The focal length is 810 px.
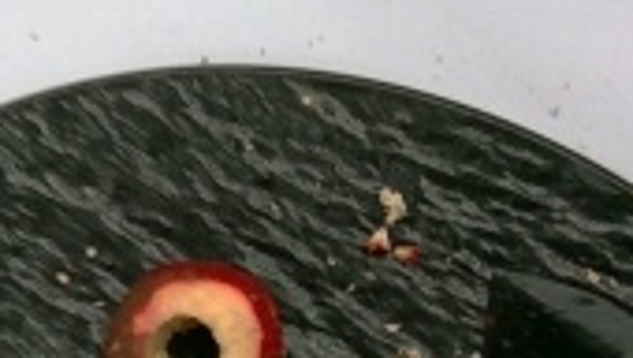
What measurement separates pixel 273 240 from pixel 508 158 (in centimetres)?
4.0

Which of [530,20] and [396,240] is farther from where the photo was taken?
[530,20]

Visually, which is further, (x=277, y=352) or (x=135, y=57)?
(x=135, y=57)

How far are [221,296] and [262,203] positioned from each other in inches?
0.98

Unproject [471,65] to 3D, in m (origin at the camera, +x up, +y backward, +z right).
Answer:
(0.022, -0.175, 0.030)

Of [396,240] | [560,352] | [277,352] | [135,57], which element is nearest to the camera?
[560,352]

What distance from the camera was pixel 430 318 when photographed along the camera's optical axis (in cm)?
13.9

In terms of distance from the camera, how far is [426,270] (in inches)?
5.53

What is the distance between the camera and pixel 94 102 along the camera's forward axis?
141 millimetres

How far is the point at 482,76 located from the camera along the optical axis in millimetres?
174

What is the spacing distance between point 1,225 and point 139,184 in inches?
1.01

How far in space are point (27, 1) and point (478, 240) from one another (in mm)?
109

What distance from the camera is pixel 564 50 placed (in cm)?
17.8

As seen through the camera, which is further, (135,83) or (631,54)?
(631,54)

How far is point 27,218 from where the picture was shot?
13.7cm

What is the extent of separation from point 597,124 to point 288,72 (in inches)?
2.51

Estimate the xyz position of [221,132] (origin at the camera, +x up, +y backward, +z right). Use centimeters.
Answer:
(0.8, -14.3, -1.7)

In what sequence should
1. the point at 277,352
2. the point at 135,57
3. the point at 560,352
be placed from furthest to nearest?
the point at 135,57 → the point at 277,352 → the point at 560,352

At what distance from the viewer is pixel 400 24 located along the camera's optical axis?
0.18 m

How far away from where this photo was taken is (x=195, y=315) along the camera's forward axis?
12.1cm

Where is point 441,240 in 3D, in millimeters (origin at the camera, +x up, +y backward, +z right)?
(-10, -141, 20)

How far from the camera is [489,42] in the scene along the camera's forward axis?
17.7 cm
